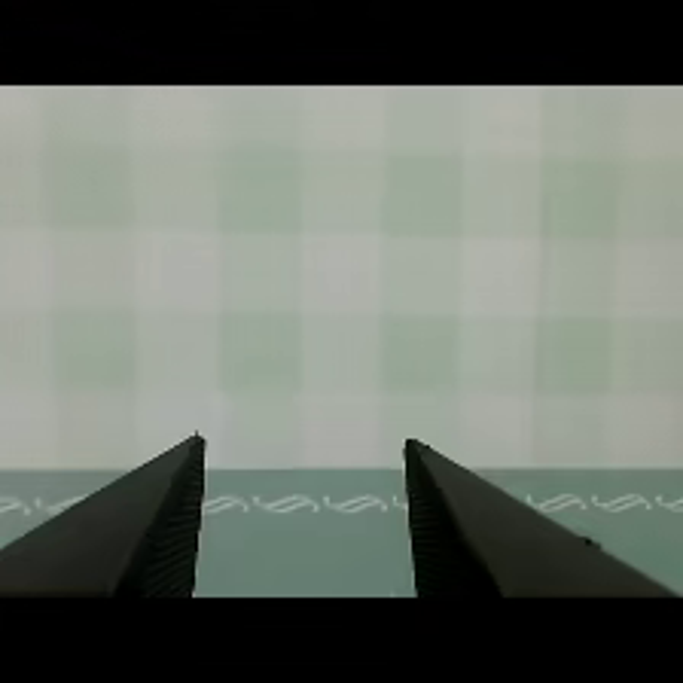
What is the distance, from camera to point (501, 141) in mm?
355

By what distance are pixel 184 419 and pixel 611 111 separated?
257 millimetres

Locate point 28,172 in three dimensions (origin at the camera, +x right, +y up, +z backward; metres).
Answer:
(-0.135, 0.085, -0.342)

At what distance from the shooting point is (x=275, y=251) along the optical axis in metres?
0.35

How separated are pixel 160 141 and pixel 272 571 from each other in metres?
0.22

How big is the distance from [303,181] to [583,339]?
0.16 meters

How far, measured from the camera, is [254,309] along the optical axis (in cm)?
35.5

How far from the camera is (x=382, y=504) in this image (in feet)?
1.22

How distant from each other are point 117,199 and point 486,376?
0.653 ft

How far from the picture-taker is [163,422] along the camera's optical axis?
35.7 cm

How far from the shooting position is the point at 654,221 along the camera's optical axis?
14.38 inches

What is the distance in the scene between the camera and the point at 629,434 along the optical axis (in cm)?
37.7

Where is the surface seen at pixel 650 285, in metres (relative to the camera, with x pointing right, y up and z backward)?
(0.168, 0.034, -0.369)

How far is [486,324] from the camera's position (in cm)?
36.5

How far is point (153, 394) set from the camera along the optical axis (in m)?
0.36

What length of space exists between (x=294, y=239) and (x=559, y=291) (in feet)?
0.44

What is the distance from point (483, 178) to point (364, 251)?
6.8cm

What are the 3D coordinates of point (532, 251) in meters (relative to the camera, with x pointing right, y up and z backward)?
(0.106, 0.050, -0.362)
